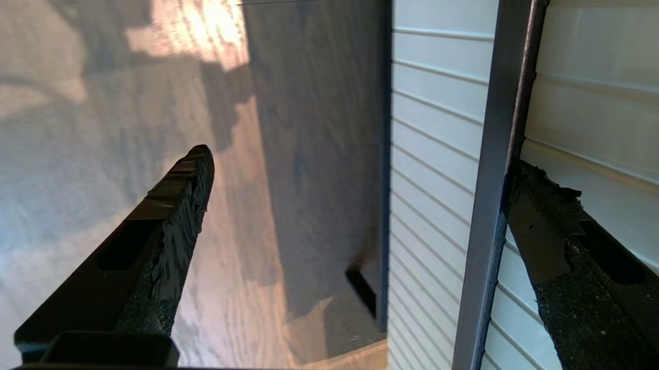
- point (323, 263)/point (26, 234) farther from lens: Point (323, 263).
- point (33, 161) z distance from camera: 12.1 in.
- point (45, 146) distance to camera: 12.0 in.
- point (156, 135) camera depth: 13.0 in.
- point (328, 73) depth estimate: 14.1 in.
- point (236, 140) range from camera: 14.1 in.
